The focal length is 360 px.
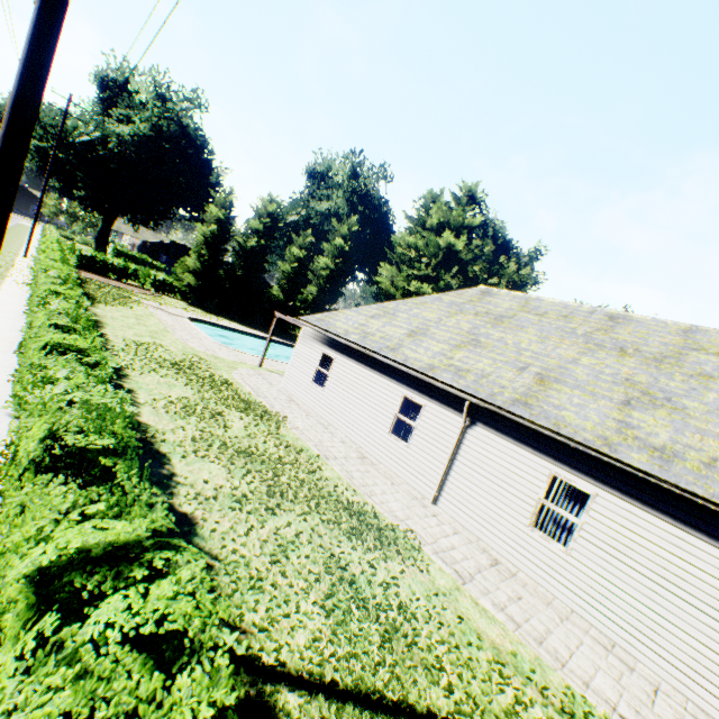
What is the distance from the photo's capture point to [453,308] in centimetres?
1527

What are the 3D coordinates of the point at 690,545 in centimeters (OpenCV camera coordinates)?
(626, 352, 680)

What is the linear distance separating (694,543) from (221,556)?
856 cm

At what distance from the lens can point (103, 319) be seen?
57.4ft

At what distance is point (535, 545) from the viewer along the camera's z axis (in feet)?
28.2

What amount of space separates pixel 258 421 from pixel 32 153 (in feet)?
169

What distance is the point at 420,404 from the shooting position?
1213 cm

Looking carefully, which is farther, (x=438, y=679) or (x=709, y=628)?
(x=709, y=628)

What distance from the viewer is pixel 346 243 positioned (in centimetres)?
4528

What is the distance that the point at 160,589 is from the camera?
2.75 m

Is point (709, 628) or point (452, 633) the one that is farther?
point (709, 628)

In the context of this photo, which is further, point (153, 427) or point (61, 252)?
point (61, 252)

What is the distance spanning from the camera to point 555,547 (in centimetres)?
830

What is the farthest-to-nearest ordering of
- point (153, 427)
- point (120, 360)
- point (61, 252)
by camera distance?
1. point (61, 252)
2. point (120, 360)
3. point (153, 427)

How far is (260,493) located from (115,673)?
578 centimetres

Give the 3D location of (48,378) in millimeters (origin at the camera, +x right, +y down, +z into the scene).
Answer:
(-4762, 284, 5512)

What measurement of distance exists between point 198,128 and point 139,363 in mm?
45888

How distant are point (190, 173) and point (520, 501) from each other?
52.9 metres

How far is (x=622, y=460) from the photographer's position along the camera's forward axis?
24.8 feet

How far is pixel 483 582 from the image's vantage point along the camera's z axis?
301 inches

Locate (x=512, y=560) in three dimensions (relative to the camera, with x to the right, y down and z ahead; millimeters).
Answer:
(3786, 4951, 8875)

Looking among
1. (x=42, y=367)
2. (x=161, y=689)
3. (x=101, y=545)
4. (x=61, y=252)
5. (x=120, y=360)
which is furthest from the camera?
(x=61, y=252)

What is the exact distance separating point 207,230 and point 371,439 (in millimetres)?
31898
